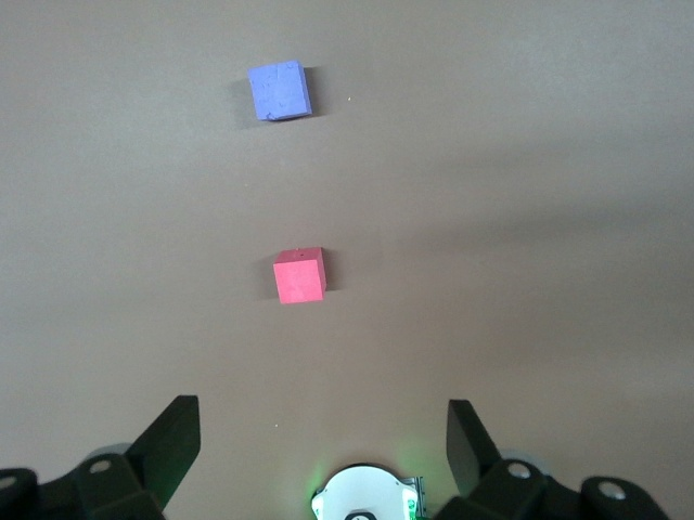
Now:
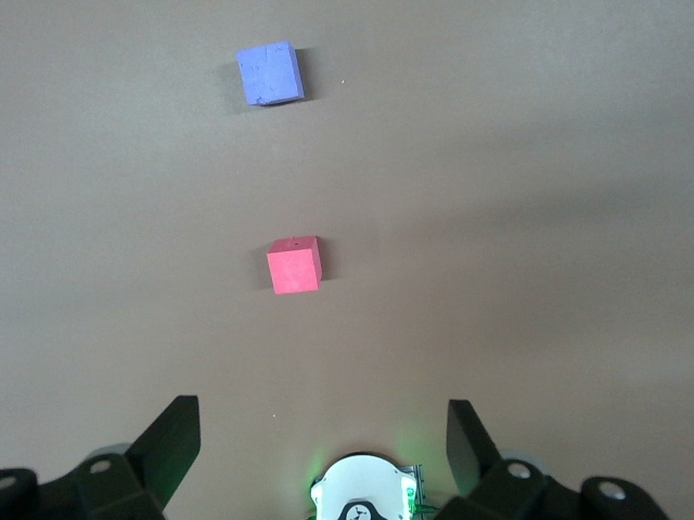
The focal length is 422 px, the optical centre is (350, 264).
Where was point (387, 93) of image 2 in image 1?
[392, 110]
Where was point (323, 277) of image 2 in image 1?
[328, 288]
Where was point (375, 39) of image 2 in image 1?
[381, 59]
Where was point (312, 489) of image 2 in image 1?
[313, 500]
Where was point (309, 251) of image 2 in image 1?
[314, 262]
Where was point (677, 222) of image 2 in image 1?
[673, 237]
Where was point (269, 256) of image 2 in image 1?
[275, 266]
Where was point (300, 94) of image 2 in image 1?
[309, 111]
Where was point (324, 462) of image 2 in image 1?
[326, 473]
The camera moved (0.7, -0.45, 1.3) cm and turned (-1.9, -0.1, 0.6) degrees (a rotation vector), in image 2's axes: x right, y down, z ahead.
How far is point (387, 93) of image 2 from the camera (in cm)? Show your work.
Same point in image 1: (392, 110)
Lens distortion: small
Corrected for the turn = (392, 110) rotated by (1.9, 0.1, -0.6) degrees = (392, 93)
Parallax in x = 392 - 387 = 5 px, too small to triangulate
Estimated depth ~ 53.4 cm
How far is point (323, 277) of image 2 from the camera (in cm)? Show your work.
Same point in image 1: (328, 288)
Lens distortion: small
Corrected for the turn = (328, 288) rotated by (1.9, 0.1, -0.6) degrees = (329, 274)
Parallax in x = 329 - 323 = 6 px, too small to triangulate
Estimated depth ~ 62.2 cm
